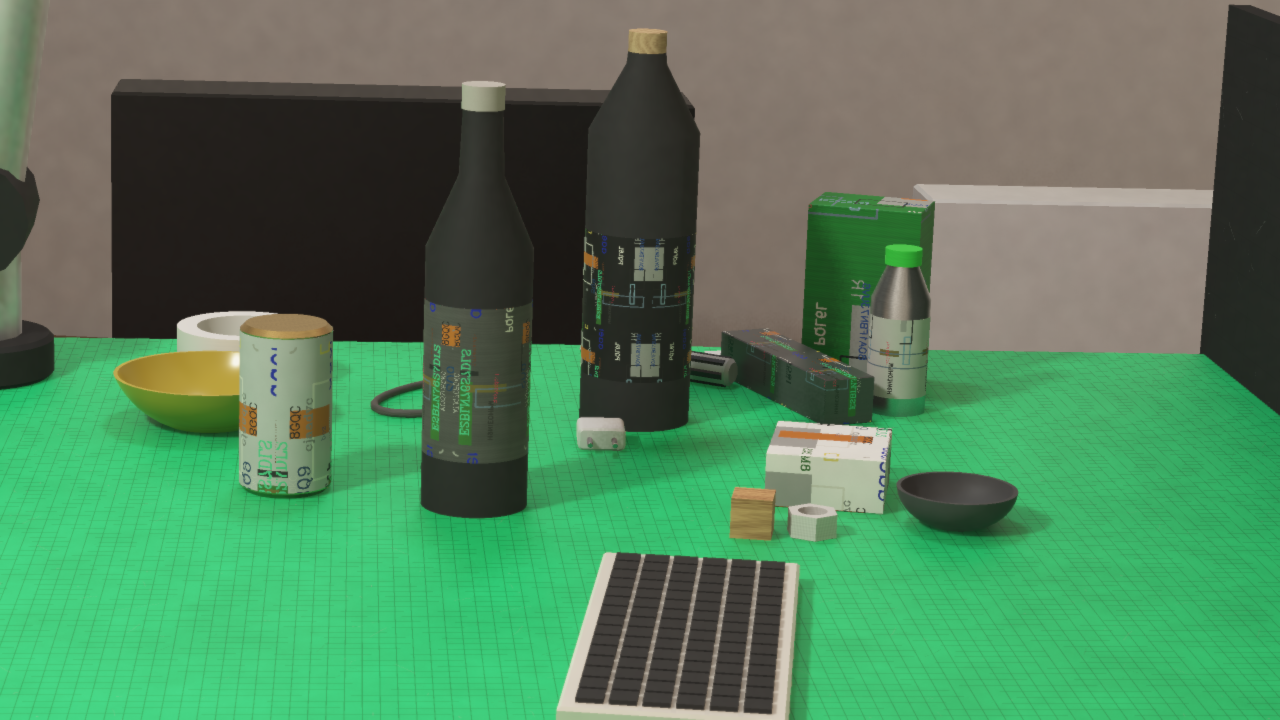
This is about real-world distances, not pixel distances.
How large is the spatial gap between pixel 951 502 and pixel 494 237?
15.22 inches

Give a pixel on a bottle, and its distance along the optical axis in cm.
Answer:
(899,334), 233.3 cm

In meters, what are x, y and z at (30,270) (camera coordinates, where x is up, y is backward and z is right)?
(0.164, -5.293, -1.119)

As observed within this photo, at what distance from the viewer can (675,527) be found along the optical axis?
2018 mm

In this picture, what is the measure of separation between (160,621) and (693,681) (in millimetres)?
349

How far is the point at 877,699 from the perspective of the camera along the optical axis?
168.9cm

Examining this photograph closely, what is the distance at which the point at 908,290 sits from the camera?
232.9cm

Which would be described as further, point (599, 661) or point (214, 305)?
point (214, 305)

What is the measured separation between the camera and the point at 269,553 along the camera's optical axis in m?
1.924

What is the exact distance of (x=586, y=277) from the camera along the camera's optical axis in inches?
89.41

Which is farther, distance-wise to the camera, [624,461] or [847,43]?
[847,43]

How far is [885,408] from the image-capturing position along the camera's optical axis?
2349 mm

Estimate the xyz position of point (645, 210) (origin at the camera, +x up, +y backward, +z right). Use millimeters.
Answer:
(116, -2229, 4)

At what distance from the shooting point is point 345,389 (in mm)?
2370

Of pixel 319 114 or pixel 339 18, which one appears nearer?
pixel 319 114

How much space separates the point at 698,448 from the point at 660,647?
0.526 metres

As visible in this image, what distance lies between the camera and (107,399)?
230.9 cm

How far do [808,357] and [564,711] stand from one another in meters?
0.804
